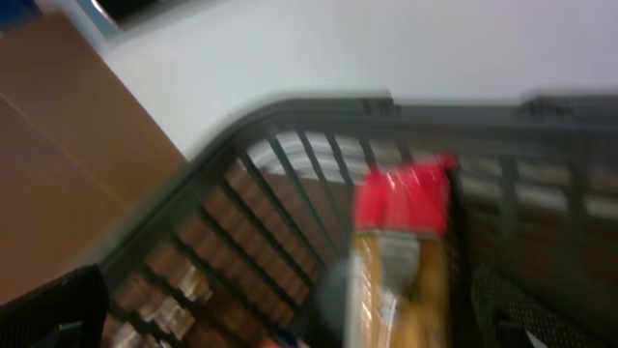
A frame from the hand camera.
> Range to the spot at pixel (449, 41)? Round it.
32 centimeters
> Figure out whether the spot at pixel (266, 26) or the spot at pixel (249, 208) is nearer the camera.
the spot at pixel (249, 208)
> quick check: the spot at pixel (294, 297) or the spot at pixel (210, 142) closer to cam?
the spot at pixel (210, 142)
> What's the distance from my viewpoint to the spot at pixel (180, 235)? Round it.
28 centimeters
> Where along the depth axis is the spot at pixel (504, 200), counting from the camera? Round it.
21 centimeters
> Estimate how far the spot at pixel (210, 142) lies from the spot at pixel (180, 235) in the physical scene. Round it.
9 centimeters
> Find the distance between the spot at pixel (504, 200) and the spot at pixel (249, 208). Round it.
23 centimeters
